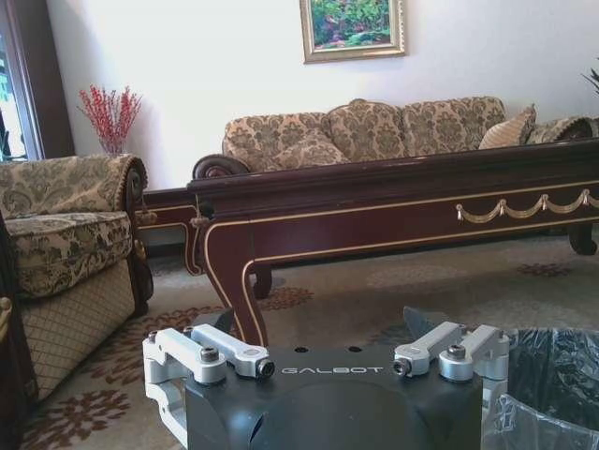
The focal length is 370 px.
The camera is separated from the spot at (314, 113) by 8.5 feet.
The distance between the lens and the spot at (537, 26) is 9.5 feet.
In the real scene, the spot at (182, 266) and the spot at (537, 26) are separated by 10.7 feet, point to point.
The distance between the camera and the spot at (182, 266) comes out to 7.9 feet.
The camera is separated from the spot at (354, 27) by 9.2 feet.
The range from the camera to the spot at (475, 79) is 9.6 feet.
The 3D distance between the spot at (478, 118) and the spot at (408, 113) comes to 1.6 feet.
